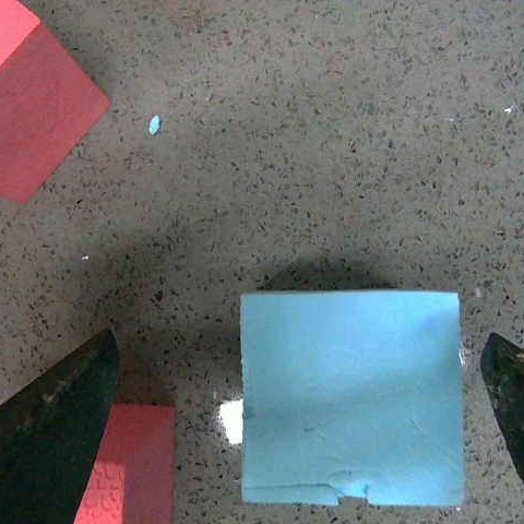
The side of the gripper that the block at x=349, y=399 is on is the right.
